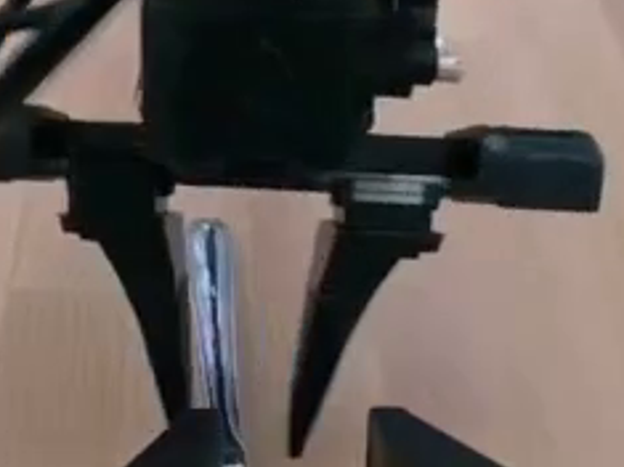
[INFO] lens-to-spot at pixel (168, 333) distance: 9.5 inches
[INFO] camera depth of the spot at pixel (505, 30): 18.2 inches
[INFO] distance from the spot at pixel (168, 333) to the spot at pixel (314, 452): 3.2 inches
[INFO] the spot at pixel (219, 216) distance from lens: 14.0 inches
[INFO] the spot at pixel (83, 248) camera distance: 13.3 inches
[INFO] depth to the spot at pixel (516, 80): 17.2 inches
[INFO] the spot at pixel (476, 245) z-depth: 14.3 inches
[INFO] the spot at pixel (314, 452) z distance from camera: 11.5 inches
